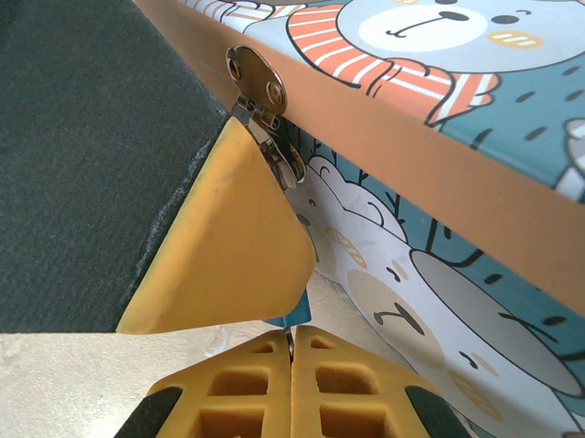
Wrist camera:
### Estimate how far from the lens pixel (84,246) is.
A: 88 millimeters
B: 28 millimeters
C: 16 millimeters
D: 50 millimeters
D

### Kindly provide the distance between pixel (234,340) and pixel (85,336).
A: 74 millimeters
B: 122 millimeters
A

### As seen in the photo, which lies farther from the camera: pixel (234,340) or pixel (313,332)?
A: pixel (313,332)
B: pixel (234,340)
B

